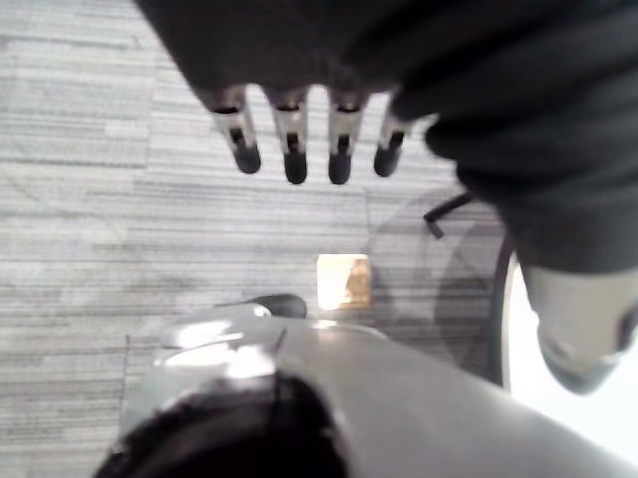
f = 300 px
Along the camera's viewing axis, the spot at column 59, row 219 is 55.8cm out.
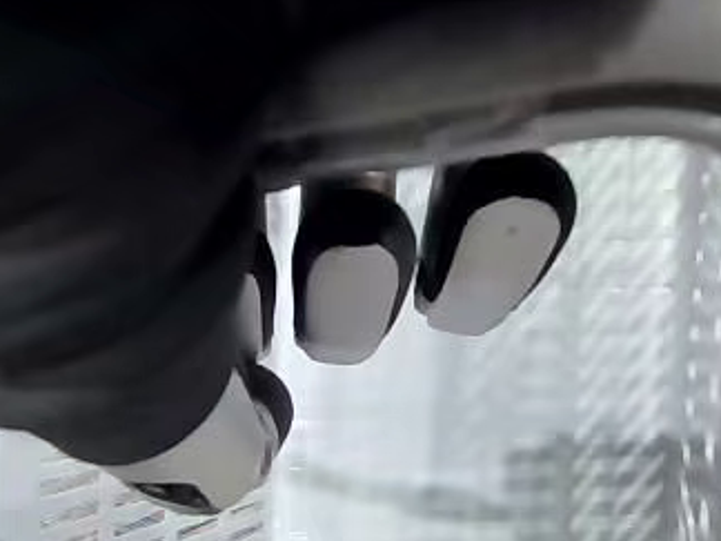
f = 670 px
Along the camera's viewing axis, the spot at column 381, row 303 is 11.0cm out.
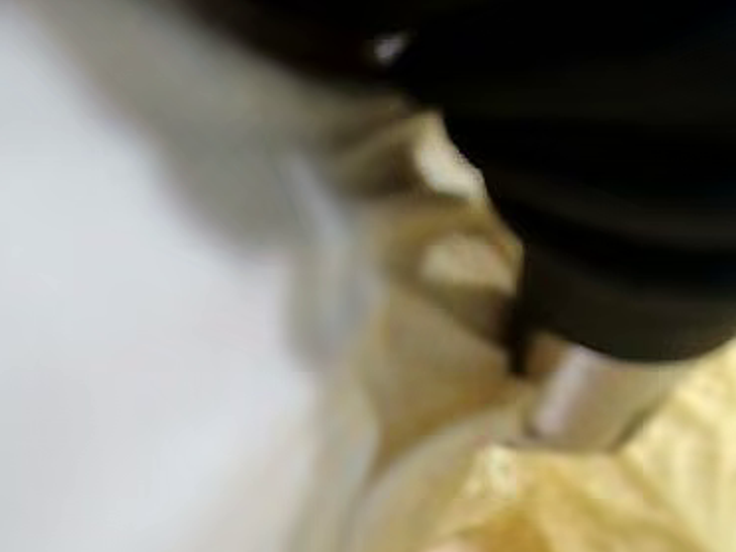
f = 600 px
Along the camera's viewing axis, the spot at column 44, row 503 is 5.6cm out.
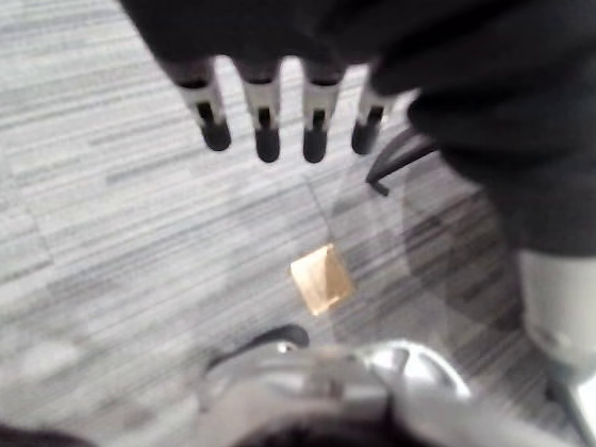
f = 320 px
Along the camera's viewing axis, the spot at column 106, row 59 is 58.1cm out.
